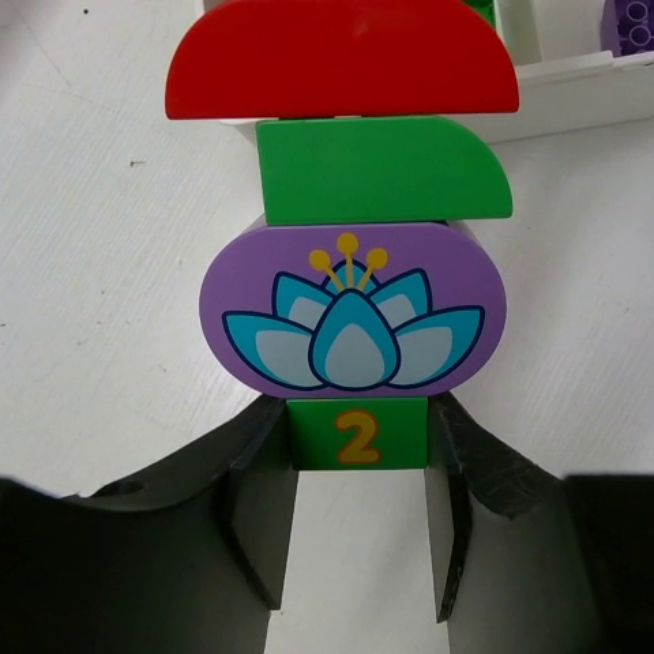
If you spun the picture half a turn, which of the curved green lego at <409, 169> or the green brick at <335, 435> would sit lower in the frame?
(A) the green brick
(B) the curved green lego
=> (B)
If you index the photo as a matrix with rows counted from the top, does the green brick at <335, 435> sit in an earlier row than the flower at <352, 334>?
(A) no
(B) yes
=> (A)
